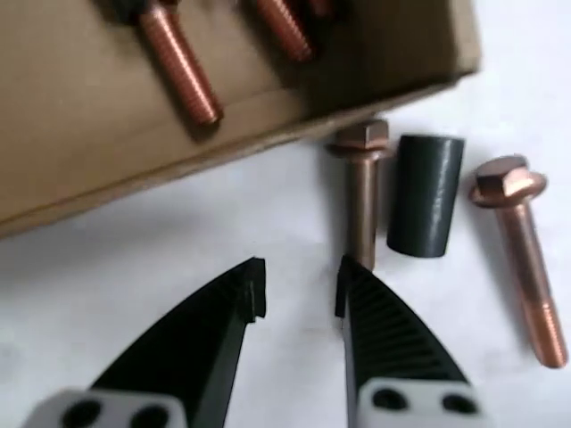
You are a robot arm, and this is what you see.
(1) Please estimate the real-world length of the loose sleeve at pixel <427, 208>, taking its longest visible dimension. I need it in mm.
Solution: approx. 35 mm
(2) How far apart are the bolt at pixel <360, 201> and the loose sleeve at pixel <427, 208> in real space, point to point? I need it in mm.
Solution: approx. 19 mm
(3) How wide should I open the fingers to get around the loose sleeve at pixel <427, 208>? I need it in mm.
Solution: approx. 17 mm
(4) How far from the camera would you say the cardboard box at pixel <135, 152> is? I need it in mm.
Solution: approx. 123 mm
